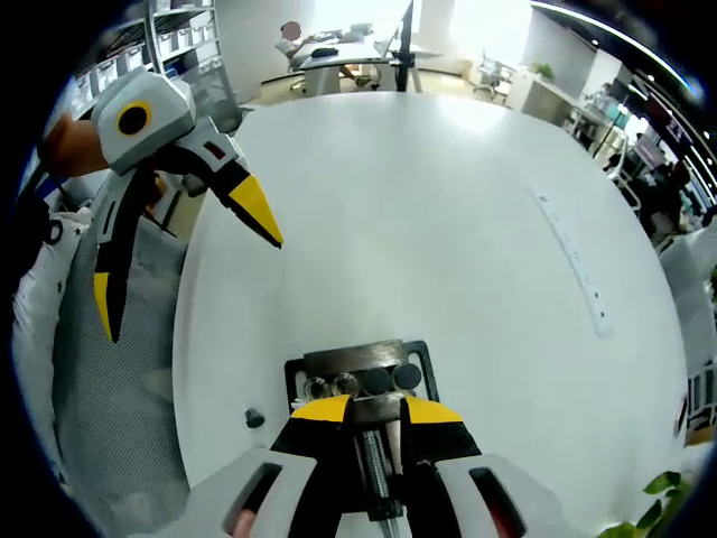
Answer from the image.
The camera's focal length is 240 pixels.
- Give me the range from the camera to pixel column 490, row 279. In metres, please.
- Somewhere near 0.257m.
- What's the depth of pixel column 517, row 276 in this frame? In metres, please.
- Estimated at 0.260m.
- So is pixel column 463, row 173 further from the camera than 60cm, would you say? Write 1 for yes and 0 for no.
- 0
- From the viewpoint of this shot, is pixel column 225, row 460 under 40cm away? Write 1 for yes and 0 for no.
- 1
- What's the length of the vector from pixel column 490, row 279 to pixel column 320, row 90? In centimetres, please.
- Best guess: 261.9cm.
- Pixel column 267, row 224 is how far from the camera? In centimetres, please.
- Roughly 13.2cm.
